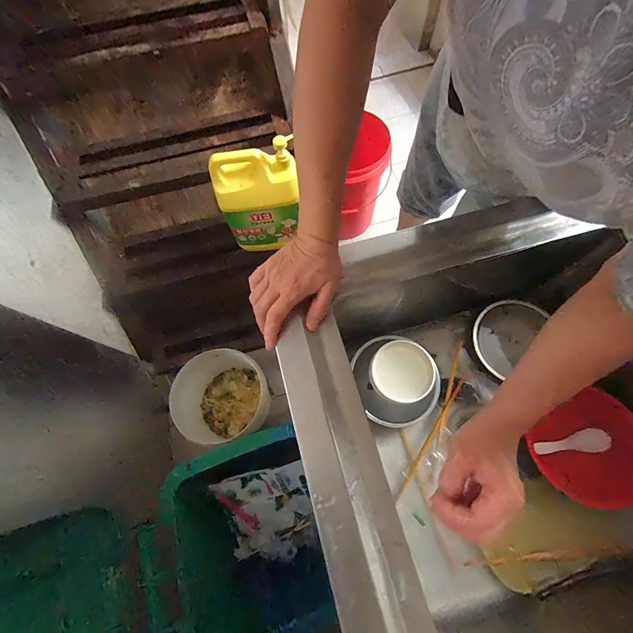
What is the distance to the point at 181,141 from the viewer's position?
84.7 centimetres

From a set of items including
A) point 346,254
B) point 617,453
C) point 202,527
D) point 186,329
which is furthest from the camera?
point 186,329

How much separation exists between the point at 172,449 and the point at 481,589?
0.989 meters

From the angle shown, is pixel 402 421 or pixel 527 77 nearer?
pixel 527 77

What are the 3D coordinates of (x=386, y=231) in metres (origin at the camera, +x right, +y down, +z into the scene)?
(0.321, -0.392, 1.397)

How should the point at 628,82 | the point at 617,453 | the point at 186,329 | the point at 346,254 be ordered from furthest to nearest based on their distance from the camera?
the point at 186,329
the point at 617,453
the point at 346,254
the point at 628,82

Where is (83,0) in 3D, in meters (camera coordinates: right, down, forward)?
(-0.515, -0.699, 0.673)

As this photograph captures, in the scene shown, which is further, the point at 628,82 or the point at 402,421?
the point at 402,421

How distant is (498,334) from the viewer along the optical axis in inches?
23.50

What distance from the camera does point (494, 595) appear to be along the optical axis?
1.555 feet

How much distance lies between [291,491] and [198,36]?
3.589 feet

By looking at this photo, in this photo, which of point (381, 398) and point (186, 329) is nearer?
point (381, 398)

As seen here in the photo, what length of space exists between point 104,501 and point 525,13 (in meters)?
1.334

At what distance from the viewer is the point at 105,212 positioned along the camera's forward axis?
84.6 cm

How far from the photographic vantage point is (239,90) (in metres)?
0.901

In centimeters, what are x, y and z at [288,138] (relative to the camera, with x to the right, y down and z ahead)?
(-5.9, -37.8, 64.7)

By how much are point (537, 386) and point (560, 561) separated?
37.5 centimetres

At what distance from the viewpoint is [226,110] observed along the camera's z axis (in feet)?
3.055

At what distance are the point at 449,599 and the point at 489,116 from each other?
2.117ft

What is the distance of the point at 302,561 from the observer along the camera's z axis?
69.8cm

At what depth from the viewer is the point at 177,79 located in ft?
2.635

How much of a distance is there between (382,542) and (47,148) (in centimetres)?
117.6

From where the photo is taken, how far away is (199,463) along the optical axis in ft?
2.053
